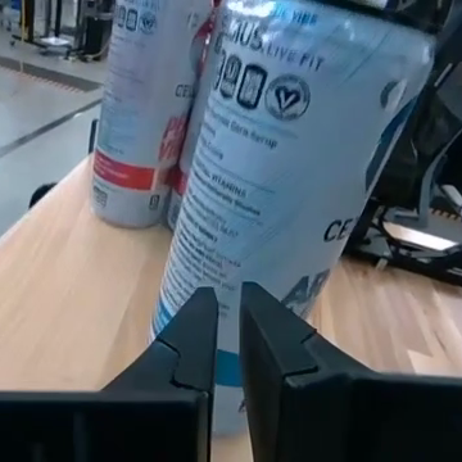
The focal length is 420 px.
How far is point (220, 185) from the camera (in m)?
0.123
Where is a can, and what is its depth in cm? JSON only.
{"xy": [157, 39], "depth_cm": 23.1}
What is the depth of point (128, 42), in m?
0.234
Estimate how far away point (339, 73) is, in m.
0.097
